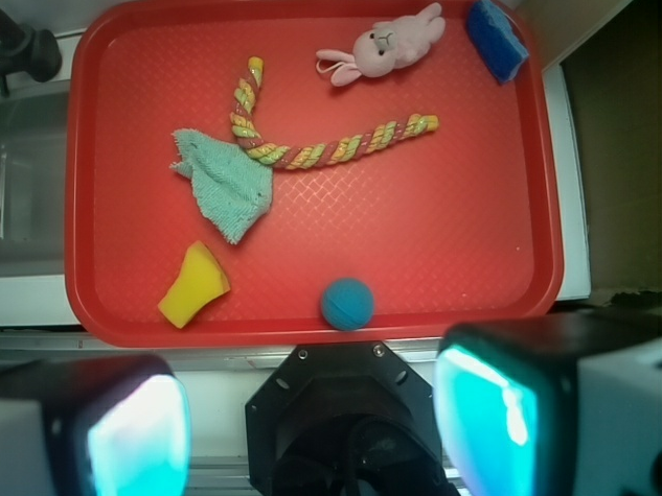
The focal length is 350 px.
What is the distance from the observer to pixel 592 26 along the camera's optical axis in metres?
0.235

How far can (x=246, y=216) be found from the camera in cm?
25.0

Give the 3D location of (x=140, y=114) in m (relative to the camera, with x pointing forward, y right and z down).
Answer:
(0.288, -0.166, -0.117)

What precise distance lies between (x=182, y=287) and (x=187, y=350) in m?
0.056

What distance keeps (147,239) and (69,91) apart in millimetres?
150

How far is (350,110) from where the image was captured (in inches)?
11.70

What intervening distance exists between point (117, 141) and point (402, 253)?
263 mm

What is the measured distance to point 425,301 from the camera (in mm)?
287

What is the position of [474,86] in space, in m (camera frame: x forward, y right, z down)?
(0.306, 0.128, -0.145)

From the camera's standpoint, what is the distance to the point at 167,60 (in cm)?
29.3

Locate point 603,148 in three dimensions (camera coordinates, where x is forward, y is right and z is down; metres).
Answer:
(0.286, 0.235, -0.085)

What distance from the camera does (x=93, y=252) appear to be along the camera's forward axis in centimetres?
27.5

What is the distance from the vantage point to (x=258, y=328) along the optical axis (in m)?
0.268

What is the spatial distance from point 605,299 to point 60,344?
18.59 inches

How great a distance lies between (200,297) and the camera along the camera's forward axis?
0.840 ft

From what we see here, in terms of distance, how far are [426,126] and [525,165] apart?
97 millimetres

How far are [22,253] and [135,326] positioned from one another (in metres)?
0.127

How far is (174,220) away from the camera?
0.282 m
